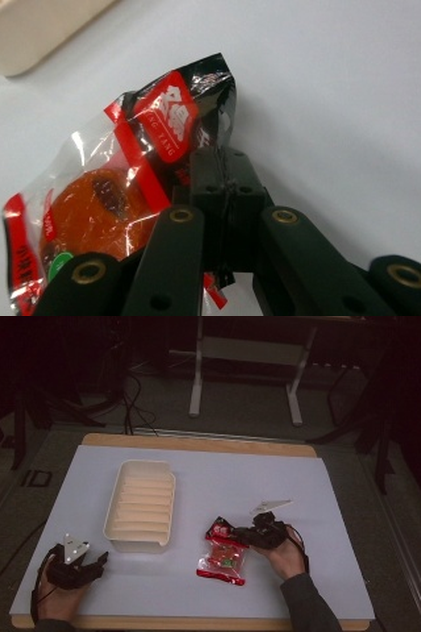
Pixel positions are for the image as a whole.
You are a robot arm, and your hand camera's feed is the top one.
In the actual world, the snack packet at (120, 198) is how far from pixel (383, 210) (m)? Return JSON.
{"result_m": 0.122}

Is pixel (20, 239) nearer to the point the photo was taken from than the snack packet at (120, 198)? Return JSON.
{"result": false}

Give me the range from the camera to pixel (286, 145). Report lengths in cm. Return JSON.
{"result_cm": 15.9}

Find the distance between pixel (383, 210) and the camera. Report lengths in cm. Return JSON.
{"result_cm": 14.2}

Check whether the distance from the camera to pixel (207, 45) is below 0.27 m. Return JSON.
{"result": true}

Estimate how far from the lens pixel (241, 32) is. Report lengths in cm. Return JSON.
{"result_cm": 19.6}

